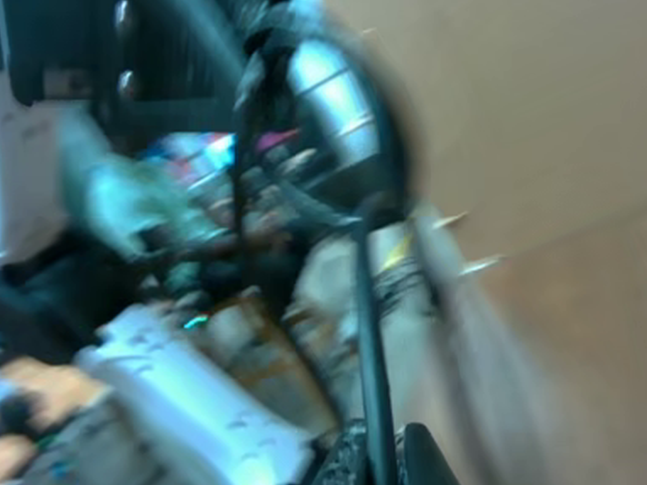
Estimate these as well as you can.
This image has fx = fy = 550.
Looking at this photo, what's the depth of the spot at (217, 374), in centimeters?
Roughly 46.1 cm.

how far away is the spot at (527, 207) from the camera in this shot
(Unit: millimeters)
The camera is 867 mm from the spot at (527, 207).

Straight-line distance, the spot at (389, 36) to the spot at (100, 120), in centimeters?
I'd say 70.0 cm.

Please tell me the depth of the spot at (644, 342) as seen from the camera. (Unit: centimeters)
Close to 58.3 cm.

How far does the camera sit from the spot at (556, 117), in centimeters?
Around 78.3 cm.

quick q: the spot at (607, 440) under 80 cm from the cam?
Yes.

